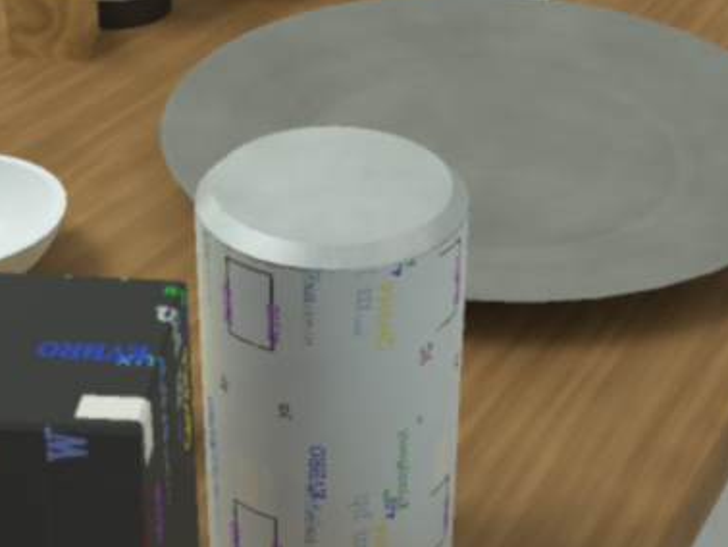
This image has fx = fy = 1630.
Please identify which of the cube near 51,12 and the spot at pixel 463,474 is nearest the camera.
spot at pixel 463,474

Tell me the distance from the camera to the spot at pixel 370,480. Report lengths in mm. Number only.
402

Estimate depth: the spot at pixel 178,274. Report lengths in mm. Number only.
584

